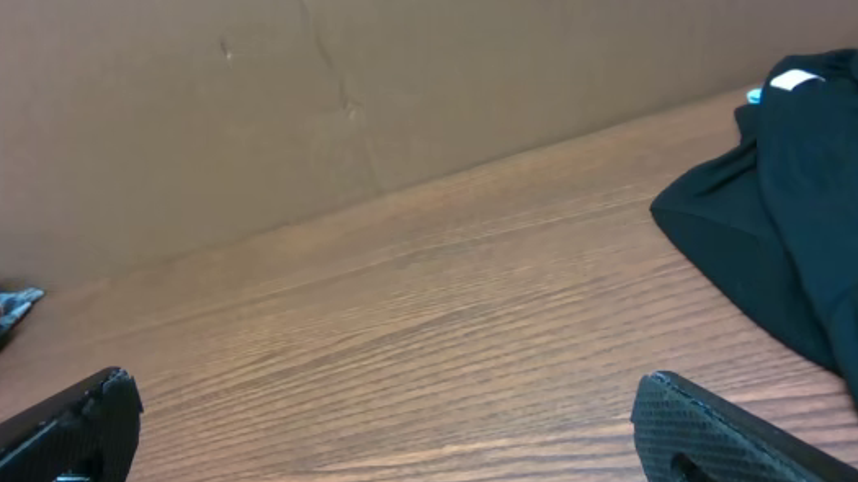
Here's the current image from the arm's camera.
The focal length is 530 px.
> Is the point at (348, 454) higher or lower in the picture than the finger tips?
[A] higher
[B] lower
B
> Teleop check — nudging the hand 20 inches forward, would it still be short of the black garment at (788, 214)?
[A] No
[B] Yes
A
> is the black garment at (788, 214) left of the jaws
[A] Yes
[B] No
B
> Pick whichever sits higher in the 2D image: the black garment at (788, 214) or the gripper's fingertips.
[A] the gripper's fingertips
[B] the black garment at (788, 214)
B
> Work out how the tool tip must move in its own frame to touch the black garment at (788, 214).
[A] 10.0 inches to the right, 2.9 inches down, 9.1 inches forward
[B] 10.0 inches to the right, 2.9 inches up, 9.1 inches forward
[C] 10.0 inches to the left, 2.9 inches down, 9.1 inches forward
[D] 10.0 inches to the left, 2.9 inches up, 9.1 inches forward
A
